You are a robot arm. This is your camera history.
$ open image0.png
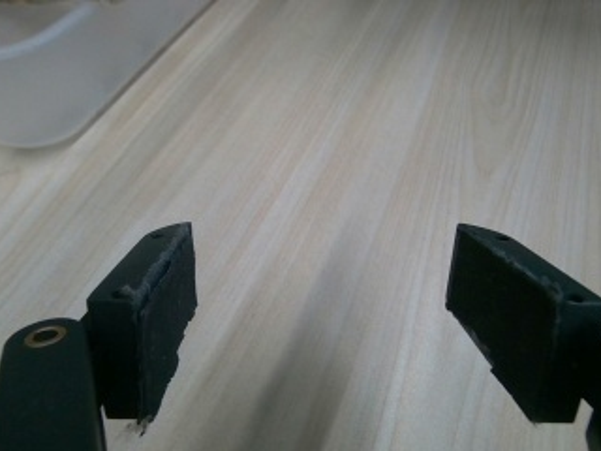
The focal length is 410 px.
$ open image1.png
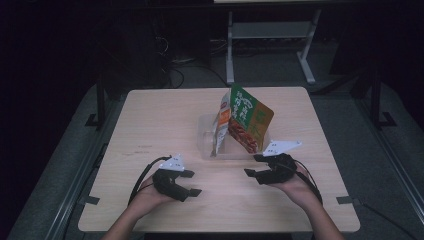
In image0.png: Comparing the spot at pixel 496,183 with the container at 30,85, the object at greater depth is the spot at pixel 496,183.
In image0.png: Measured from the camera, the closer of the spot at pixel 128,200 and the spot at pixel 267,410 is the spot at pixel 267,410.
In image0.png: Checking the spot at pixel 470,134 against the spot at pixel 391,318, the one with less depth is the spot at pixel 391,318.
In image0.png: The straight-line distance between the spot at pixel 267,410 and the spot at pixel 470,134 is 15.7 cm.
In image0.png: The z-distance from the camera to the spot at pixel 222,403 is 12.3 cm.
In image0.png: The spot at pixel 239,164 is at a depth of 16.6 cm.
